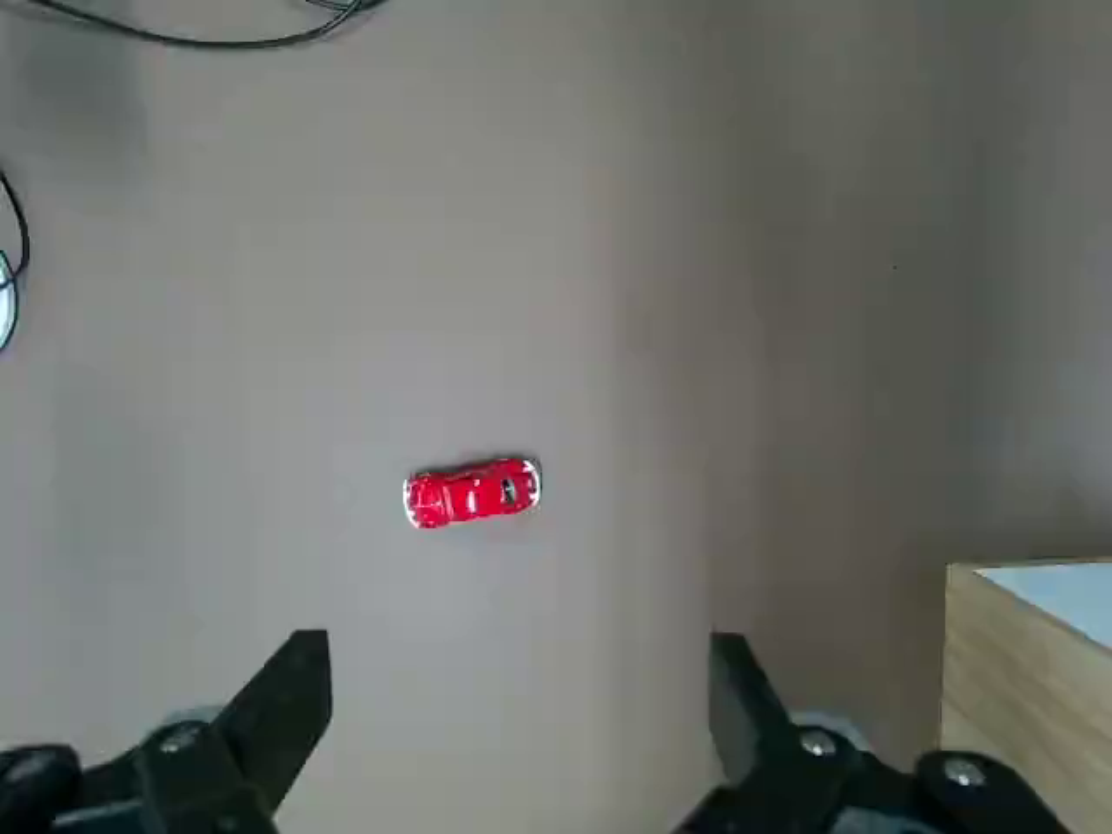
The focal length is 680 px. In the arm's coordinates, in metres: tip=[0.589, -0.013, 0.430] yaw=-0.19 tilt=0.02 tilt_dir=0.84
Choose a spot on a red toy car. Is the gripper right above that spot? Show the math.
Red toy car: at (499, 487)
Spot straight below the gripper: (552, 431)
Offset right in the picture ≈ -0.045 m
Offset up in the picture ≈ -0.044 m
Picture right, in the arm's axes = (cos(yaw), sin(yaw)) = (cos(-0.19), sin(-0.19)) = (0.982, -0.189)
Picture up, in the arm's axes = (-sin(yaw), cos(yaw)) = (0.189, 0.982)
Move = offset right × picture right + offset up × picture up = -0.045 × (0.982, -0.189) + (-0.044) × (0.189, 0.982) = (-0.053, -0.035) m
New position = tip + move = (0.589, -0.013) + (-0.053, -0.035) = (0.536, -0.048) m
Distance to move = √((-0.053)² + (-0.035)²) = 0.064 m
Lined up (within 0.02 m)? 0.064 ≥ 0.02, so no
